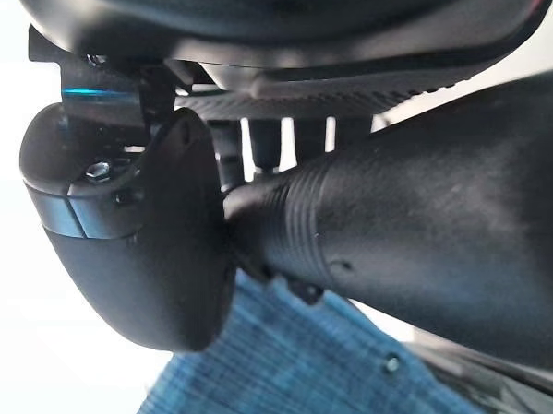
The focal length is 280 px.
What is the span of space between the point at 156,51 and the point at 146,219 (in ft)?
0.104

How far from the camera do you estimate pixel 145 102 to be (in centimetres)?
5.5

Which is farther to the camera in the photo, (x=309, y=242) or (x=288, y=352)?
(x=288, y=352)

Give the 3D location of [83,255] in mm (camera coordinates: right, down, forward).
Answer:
(-42, 11, 60)

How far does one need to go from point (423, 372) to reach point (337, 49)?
0.243m

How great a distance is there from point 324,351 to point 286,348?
0.094ft

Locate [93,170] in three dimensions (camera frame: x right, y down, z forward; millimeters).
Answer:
(-36, -7, 54)

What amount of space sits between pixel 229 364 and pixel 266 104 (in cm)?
14.0

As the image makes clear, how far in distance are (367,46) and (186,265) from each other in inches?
2.47

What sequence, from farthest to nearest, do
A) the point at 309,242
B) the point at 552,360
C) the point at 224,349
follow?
the point at 224,349 > the point at 309,242 > the point at 552,360

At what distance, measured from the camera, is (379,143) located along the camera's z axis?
6.4 centimetres

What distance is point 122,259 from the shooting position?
0.060 metres

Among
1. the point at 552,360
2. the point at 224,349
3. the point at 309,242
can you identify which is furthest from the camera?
the point at 224,349

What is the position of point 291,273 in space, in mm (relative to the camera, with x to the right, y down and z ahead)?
(4, 19, 80)

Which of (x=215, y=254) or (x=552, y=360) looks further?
(x=215, y=254)

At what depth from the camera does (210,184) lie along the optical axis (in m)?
0.076

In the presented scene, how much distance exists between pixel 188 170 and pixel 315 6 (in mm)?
42

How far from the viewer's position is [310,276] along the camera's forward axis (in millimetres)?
74

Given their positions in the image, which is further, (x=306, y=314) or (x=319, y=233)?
(x=306, y=314)

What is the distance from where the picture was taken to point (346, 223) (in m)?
0.062

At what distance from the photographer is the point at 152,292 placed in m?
0.068

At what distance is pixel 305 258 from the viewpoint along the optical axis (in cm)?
7.2

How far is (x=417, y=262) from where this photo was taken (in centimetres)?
5.2
